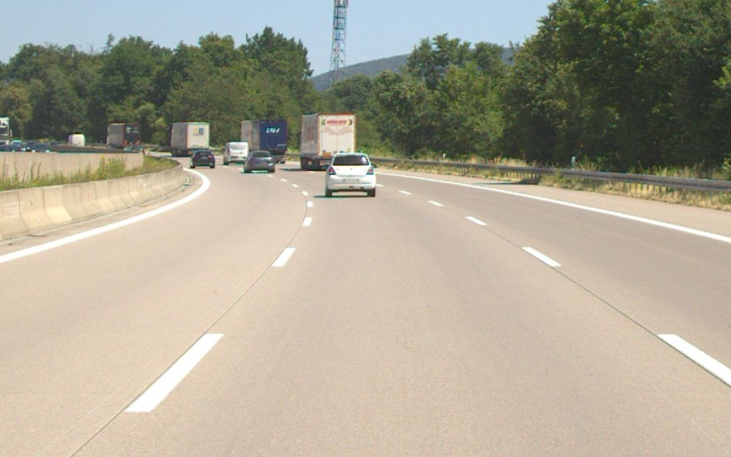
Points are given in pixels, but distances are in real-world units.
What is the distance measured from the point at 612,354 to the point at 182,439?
19.7ft

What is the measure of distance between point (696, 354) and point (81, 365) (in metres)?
4.59

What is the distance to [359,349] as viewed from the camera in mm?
18161

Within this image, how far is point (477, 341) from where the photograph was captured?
1878 centimetres

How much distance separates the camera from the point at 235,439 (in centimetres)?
1240

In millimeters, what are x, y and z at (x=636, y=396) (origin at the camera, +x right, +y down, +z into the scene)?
(1713, 1052, 14794)

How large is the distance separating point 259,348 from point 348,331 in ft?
6.13

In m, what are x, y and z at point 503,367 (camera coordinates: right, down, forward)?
(0.98, 0.98, 16.63)

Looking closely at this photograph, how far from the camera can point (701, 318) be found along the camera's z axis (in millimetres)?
21199

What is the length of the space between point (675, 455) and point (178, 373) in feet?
17.0

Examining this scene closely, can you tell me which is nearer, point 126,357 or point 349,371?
point 349,371

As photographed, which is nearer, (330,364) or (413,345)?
(330,364)

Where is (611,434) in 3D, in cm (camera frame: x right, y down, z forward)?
(134, 111, 1273)

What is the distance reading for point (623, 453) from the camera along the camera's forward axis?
39.3 feet

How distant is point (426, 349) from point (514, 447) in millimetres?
5864

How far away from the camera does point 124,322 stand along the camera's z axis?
68.9 ft

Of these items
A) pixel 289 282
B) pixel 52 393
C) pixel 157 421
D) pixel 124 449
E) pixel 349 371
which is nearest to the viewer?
pixel 124 449

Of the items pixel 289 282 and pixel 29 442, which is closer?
pixel 29 442

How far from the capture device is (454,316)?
21775 millimetres

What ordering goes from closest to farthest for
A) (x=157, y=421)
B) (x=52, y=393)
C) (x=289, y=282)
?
(x=157, y=421), (x=52, y=393), (x=289, y=282)

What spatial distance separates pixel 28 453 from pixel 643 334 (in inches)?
343

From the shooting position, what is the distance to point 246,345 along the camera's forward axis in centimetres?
1835

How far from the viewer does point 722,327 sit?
20174 mm
